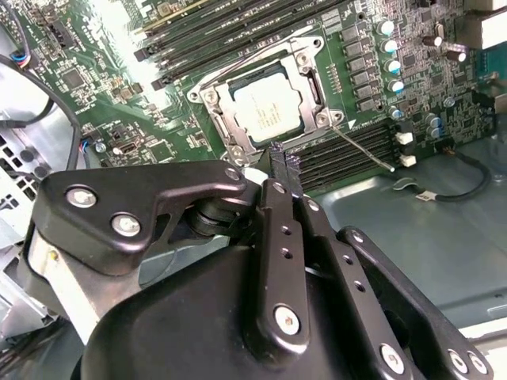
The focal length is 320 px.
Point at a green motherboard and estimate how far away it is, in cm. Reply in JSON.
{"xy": [127, 62], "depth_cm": 21.8}
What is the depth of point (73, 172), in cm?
7.7
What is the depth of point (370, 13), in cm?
20.5
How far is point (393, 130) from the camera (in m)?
0.232
